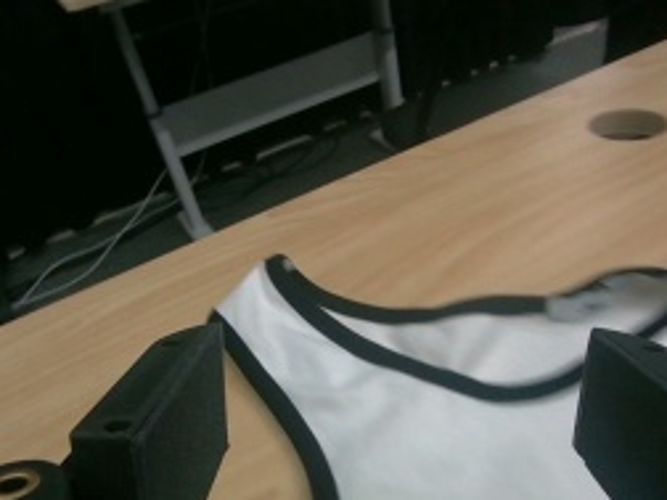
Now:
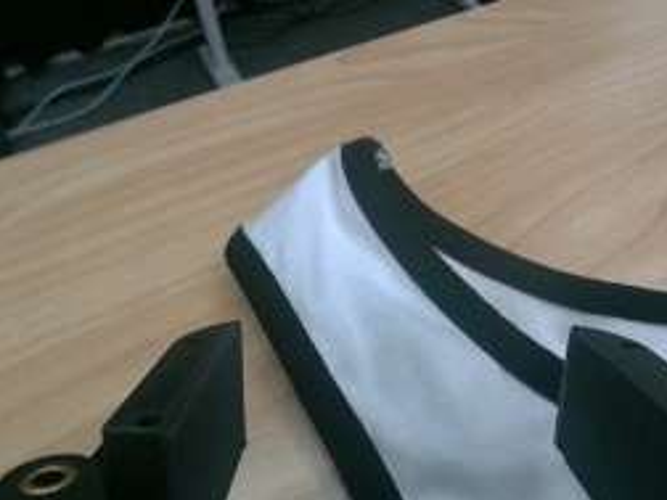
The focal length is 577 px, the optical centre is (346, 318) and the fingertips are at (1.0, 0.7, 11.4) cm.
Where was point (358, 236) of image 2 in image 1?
[281, 307]
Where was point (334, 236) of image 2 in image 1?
[266, 308]
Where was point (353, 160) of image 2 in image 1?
[272, 268]
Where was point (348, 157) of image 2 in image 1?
[269, 267]
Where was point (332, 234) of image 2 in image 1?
[264, 307]
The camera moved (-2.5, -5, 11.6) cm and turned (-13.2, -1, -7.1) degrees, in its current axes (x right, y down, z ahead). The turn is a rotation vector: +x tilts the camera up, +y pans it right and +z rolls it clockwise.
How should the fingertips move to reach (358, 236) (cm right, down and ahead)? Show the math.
In image 1: (281, 307)
Lens distortion: small
Corrected for the turn = (281, 307) rotated by (13.2, 1, 7.1) degrees = (300, 164)
Disparity in y = 164 - 236 = -72 px
Pixels from centre = 164 - 318 = -154 px
Depth = (focal length * move down - pixels from centre * move ahead) / disparity = (577 * (-5) - (-154) * 11.6) / (-72) = (-2885 - (-1786.4)) / (-72) = -1098.6 / (-72) = 15.3 cm
Right of the camera = (x - centre x) * depth / focal length = (358 - 346) * 15.3 / 577 = 0.3 cm
Down from the camera = (y - centre y) * depth / focal length = (236 - 318) * 15.3 / 577 = -2.2 cm
Offset = (right, down, depth) - fingertips = (0.3, -2.2, 15.3) - (1.0, 0.7, 11.4) = (-0.7, -2.9, 3.9) cm
Is that point where the fingertips would close? no
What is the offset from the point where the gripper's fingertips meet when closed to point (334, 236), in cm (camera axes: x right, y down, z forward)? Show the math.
In image 1: (266, 308)
Lens distortion: small
Corrected for the turn = (266, 308) rotated by (13.2, 1, 7.1) degrees = (284, 163)
Disparity in y = 163 - 236 = -73 px
Pixels from centre = 163 - 318 = -155 px
Depth = (focal length * move down - pixels from centre * move ahead) / disparity = (577 * (-5) - (-155) * 11.6) / (-73) = (-2885 - (-1798)) / (-73) = -1087 / (-73) = 14.9 cm
Right of the camera = (x - centre x) * depth / focal length = (334 - 346) * 14.9 / 577 = -0.3 cm
Down from the camera = (y - centre y) * depth / focal length = (236 - 318) * 14.9 / 577 = -2.1 cm
Offset = (right, down, depth) - fingertips = (-0.3, -2.1, 14.9) - (1.0, 0.7, 11.4) = (-1.3, -2.8, 3.5) cm
Is that point where the fingertips would close? no
